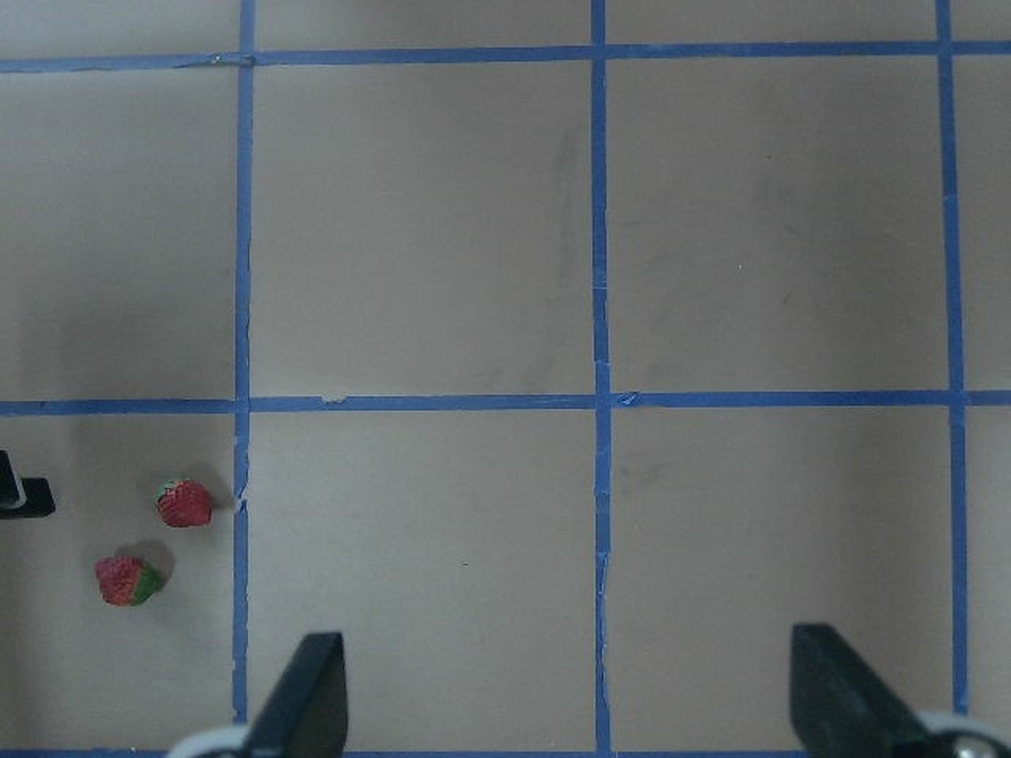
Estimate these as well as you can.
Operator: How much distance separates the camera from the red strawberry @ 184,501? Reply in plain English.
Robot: Maybe 467 millimeters.
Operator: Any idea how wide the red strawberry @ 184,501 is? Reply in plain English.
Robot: Approximately 32 millimeters.
